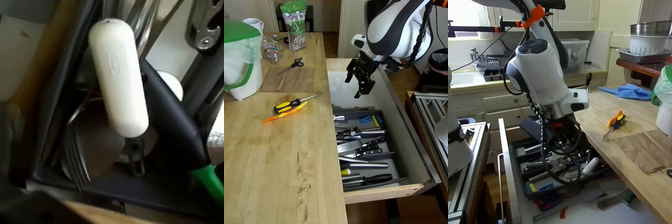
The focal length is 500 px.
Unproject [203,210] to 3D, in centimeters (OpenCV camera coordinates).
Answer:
(7.6, 8.4, 45.0)

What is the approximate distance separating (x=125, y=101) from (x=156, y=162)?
0.108 metres

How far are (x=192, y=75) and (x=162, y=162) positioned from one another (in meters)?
0.092

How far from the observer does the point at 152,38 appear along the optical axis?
34.6cm

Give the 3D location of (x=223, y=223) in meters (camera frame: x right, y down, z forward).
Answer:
(0.093, 0.094, 0.452)

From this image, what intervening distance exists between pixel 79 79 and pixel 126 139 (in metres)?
0.069

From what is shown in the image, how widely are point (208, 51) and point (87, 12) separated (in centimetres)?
10.3

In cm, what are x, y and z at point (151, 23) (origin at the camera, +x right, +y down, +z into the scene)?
(2.6, -6.1, 34.0)

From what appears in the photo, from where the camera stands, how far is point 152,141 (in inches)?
17.05

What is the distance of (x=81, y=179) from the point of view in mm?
416

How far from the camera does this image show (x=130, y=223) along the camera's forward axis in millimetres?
246

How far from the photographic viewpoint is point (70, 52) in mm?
327

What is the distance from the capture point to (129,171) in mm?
446

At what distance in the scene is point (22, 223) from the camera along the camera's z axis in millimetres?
90

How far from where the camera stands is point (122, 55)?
324 millimetres

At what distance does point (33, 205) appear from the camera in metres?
0.095
